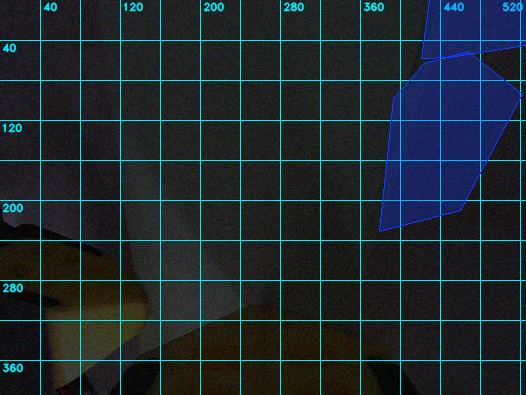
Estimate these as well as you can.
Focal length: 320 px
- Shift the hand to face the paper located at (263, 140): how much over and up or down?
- To face the paper located at (263, 140) head-on, the hand should translate 1 millimetre to the left and 52 millimetres up.
